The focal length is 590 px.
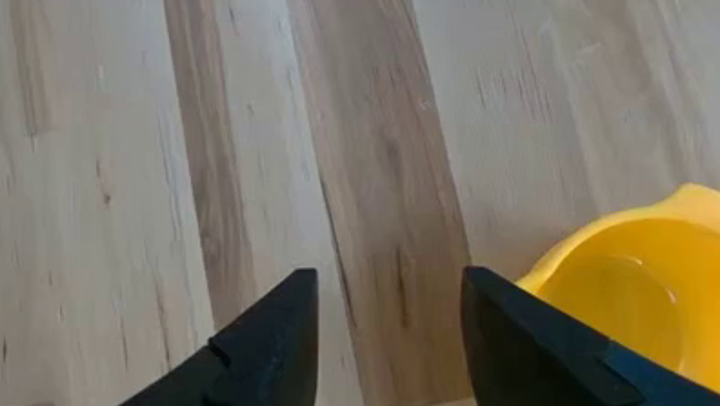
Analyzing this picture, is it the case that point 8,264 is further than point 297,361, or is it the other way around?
point 8,264

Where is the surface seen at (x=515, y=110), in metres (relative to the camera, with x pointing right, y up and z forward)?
(0.053, 0.032, 0.202)

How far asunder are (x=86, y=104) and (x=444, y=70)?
0.13 metres

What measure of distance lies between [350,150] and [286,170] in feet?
0.07

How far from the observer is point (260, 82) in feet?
0.68

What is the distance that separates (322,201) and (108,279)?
0.257 ft

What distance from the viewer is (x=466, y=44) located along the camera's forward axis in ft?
0.67

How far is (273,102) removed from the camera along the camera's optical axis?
0.672 ft

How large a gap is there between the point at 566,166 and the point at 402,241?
0.197 feet

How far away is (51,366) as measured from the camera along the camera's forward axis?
0.20 m

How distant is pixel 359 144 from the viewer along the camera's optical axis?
0.20m

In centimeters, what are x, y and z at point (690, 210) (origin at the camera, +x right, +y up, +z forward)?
(8.6, -0.2, 15.6)

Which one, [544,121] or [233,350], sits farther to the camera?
[544,121]

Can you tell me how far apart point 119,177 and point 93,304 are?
4.5 centimetres

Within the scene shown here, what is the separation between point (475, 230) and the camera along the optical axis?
0.647 feet

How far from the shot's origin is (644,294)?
19.1 cm

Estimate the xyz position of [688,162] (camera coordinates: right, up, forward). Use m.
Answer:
(0.108, 0.013, 0.197)

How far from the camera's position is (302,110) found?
8.04 inches

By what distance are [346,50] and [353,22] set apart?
0.01 metres

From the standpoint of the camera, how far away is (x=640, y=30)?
8.02 inches
